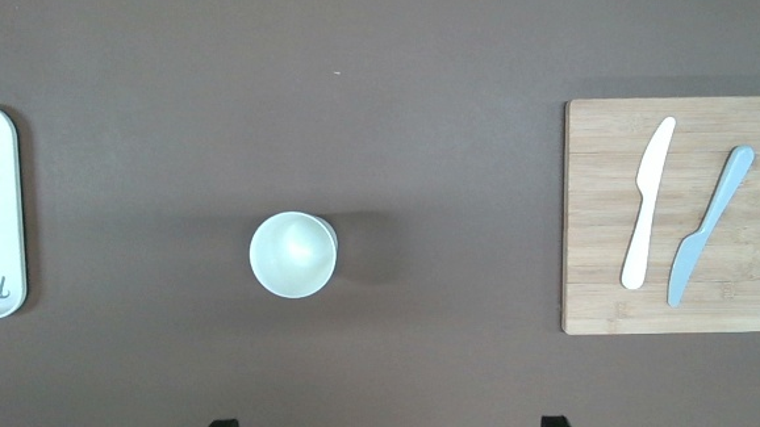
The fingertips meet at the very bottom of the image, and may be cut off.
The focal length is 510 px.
What forward distance along the tool axis separates the fingertips from the white cup in metres? Digits only. 0.368
How should I move — left/right, up/down — so the gripper aims at the white cup in metres? left: 0.120, up: 0.007
